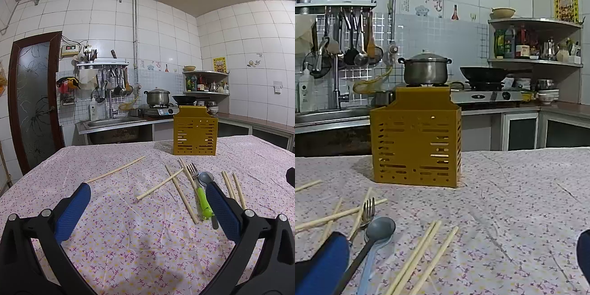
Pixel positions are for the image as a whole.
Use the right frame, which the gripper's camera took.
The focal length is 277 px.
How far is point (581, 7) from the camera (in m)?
1.834
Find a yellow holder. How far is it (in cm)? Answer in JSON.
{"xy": [415, 143], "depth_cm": 45.5}
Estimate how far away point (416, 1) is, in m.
1.651
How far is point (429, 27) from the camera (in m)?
1.755
